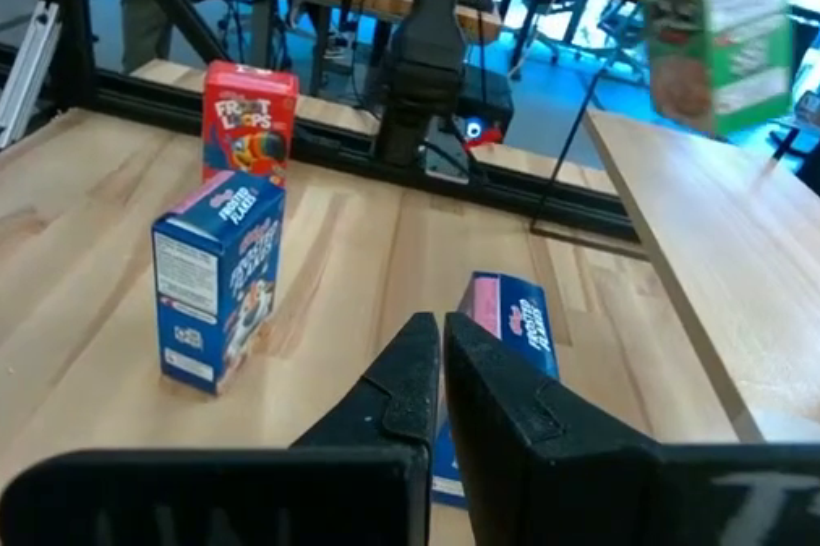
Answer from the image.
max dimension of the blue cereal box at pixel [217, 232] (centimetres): 13.5
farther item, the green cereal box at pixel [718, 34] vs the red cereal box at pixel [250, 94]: red cereal box
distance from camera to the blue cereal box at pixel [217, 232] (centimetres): 26.5
